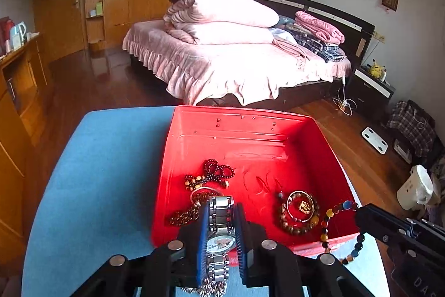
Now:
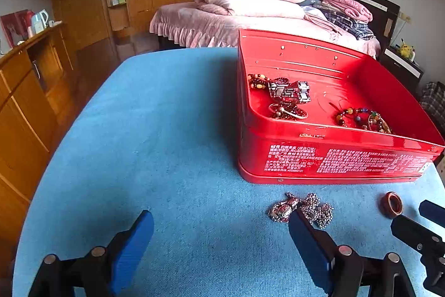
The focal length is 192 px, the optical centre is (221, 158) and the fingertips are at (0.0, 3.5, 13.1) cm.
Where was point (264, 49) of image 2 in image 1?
[201, 122]
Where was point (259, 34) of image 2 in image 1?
[195, 109]
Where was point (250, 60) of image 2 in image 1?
[188, 131]
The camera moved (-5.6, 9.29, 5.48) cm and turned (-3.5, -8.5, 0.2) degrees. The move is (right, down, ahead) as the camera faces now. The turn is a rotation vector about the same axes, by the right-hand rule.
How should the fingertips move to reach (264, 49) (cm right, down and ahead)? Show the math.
Match in image 1: (201, 122)
Lens distortion: too large to triangulate
Estimated depth ≈ 26.7 cm
Right of the camera ≈ 7.0 cm
Down from the camera ≈ -17.5 cm
From the fingertips = (right, down, depth) - fingertips = (7.0, -17.5, 26.7) - (0.0, 3.5, 13.1) = (7.0, -21.0, 13.6) cm
If I closed now, would that point be between the fingertips? no
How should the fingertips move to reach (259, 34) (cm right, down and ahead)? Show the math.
Match in image 1: (195, 109)
Lens distortion: too large to triangulate
Estimated depth ≈ 24.6 cm
Right of the camera ≈ 5.8 cm
Down from the camera ≈ -19.2 cm
From the fingertips = (right, down, depth) - fingertips = (5.8, -19.2, 24.6) - (0.0, 3.5, 13.1) = (5.8, -22.7, 11.5) cm
If I closed now, would that point be between the fingertips? no
